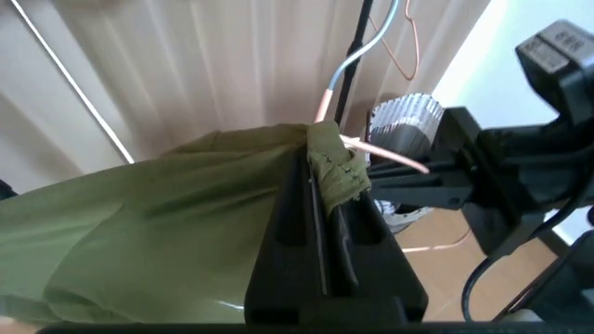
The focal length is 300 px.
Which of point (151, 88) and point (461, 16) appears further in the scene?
point (461, 16)

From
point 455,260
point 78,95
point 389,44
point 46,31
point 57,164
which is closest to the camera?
point 46,31

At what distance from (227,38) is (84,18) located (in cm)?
28.6

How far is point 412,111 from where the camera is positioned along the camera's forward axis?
4.193ft

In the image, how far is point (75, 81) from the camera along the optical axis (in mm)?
586

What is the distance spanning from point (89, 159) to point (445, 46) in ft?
4.296

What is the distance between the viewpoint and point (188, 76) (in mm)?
748

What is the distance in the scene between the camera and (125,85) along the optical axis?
694 millimetres

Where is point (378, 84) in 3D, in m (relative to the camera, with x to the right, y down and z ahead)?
(0.329, -0.328, 1.214)

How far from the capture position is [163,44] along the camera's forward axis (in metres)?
0.639

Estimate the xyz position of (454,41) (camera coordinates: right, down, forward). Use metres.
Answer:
(0.637, -0.506, 1.220)

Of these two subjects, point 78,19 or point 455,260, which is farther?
point 455,260

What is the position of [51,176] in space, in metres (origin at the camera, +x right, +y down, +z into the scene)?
(-0.632, 0.024, 0.788)

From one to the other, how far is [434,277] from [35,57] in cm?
140.8

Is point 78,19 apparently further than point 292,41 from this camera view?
No

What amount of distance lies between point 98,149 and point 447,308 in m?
1.310

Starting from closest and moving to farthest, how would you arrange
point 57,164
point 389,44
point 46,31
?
point 46,31 < point 57,164 < point 389,44

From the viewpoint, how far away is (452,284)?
1240mm

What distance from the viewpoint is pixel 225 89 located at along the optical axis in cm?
85.1

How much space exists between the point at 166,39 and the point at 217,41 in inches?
4.98

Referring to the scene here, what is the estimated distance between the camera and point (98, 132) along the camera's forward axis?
2.330 ft

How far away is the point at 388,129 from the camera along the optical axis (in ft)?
4.326

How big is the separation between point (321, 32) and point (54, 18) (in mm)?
609
